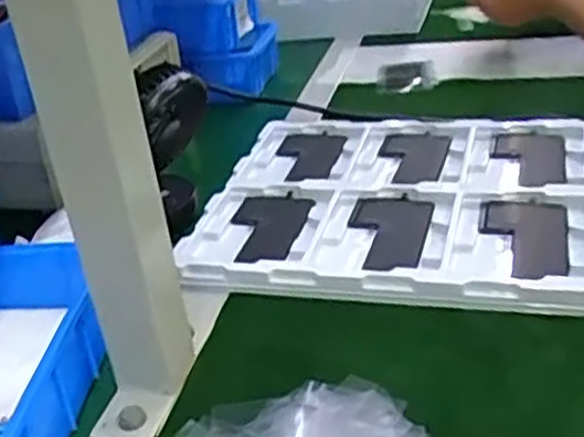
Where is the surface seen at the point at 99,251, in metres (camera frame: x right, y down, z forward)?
(-0.109, 0.018, 0.444)

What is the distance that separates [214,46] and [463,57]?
30.7cm

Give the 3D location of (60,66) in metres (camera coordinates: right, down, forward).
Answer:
(-0.116, -0.076, 0.393)

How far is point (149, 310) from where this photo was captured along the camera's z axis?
457mm

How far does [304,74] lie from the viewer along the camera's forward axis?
1131 mm

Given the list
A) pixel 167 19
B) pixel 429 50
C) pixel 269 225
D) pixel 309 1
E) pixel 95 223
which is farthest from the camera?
pixel 309 1

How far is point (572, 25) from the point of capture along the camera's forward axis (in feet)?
2.85

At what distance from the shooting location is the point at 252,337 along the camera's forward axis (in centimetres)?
54.1

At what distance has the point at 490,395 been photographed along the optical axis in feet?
1.51

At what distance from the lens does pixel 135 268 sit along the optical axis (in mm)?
443

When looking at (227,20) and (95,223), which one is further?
(227,20)

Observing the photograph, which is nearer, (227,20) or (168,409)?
(168,409)

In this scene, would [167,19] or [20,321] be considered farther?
[167,19]

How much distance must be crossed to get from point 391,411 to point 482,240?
179 millimetres

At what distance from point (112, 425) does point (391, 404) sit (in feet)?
0.55

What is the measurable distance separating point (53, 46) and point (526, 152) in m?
0.46

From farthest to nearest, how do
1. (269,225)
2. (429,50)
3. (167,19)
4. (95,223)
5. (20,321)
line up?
(429,50)
(167,19)
(269,225)
(20,321)
(95,223)

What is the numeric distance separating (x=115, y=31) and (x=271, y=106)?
1.417 feet

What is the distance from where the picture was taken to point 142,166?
444 mm

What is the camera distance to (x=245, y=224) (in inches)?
25.75

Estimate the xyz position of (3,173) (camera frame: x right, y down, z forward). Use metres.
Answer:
(-0.252, -0.039, 0.687)

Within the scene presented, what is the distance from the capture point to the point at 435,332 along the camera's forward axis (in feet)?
1.70

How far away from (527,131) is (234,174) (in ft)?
0.90
